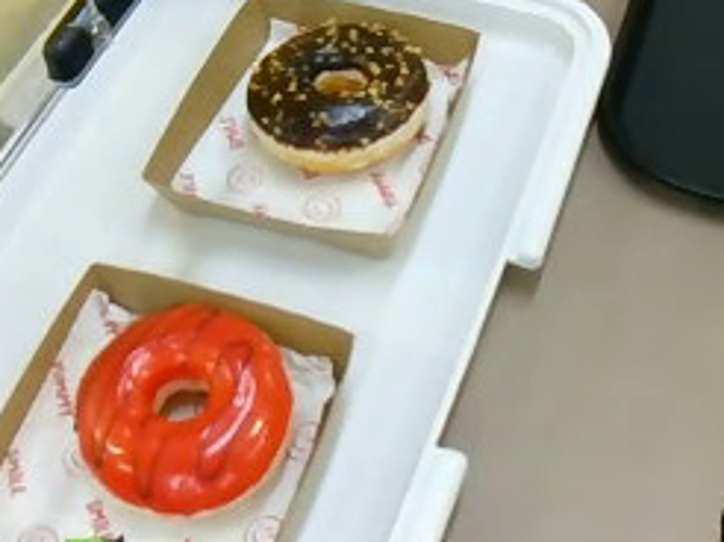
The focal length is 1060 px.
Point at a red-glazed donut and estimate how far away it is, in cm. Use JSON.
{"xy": [172, 466], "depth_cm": 41.3}
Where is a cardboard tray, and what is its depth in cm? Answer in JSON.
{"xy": [445, 45], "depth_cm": 55.8}
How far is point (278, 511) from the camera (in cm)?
43.2
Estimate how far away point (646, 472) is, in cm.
43.7
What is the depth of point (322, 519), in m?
0.430
